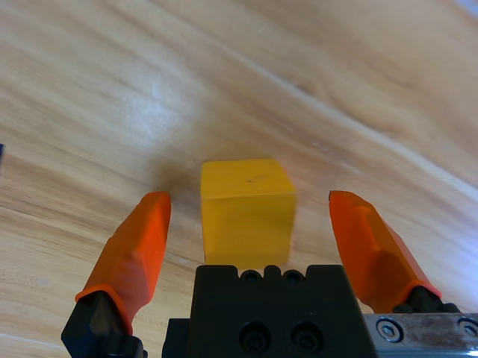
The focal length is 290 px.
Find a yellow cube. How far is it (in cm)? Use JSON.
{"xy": [248, 195], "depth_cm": 11.6}
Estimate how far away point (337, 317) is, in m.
0.068
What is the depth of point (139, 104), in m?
0.136
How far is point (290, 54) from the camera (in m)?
0.133
